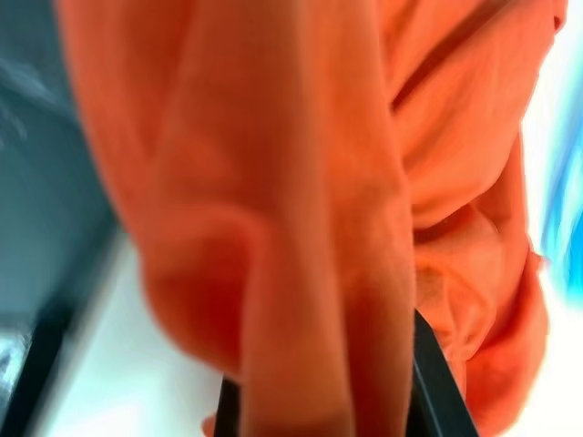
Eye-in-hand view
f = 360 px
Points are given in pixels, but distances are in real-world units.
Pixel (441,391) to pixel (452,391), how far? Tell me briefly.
As the crow flies, pixel (441,391) to pixel (452,391) is 2 millimetres.
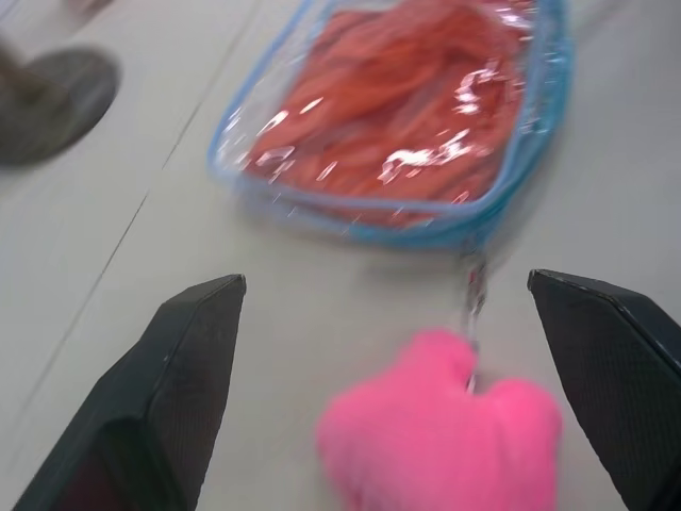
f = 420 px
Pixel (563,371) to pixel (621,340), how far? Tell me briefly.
As the crow flies, pixel (563,371) to pixel (621,340) is 23 millimetres.
